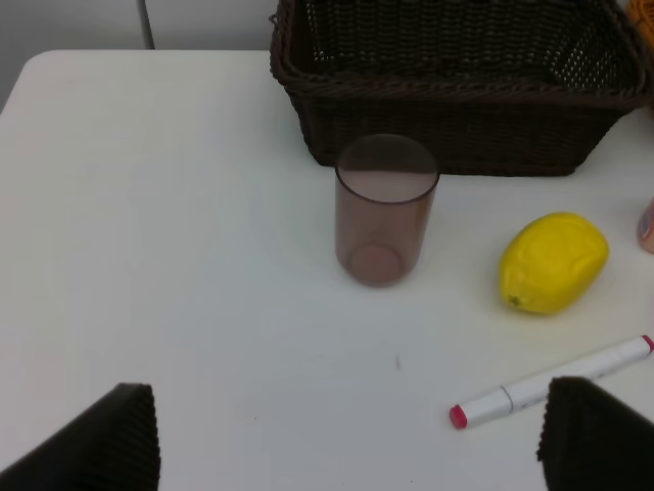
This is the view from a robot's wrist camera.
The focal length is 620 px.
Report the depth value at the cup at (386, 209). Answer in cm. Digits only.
38.0
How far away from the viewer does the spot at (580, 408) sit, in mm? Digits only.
105
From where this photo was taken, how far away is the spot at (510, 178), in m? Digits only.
0.537
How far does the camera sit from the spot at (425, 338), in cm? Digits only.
42.9
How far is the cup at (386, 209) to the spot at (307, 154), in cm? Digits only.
18.7
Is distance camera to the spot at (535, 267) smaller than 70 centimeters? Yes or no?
yes
